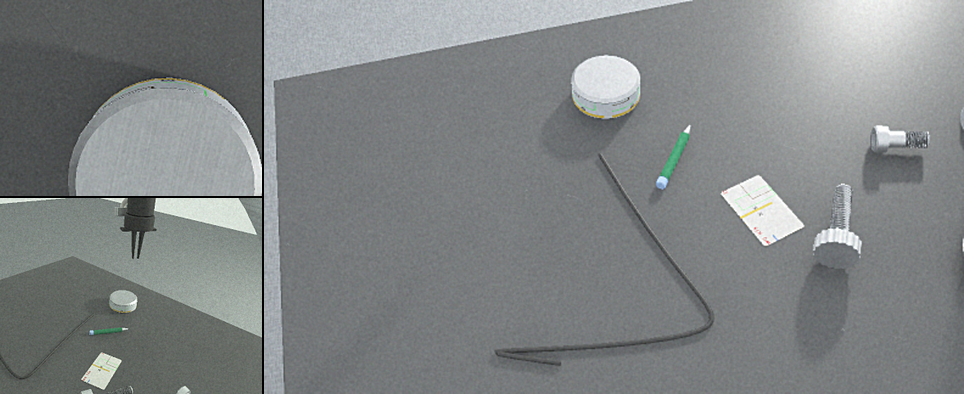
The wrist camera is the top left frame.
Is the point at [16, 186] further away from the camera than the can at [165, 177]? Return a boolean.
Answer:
true
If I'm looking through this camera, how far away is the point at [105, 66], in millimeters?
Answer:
255 mm
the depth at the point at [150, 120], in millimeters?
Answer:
222 mm
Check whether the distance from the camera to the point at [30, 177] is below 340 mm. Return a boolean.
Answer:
true
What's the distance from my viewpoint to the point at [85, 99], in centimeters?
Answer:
25.9 cm
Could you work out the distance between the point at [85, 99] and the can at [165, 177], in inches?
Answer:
2.3 in
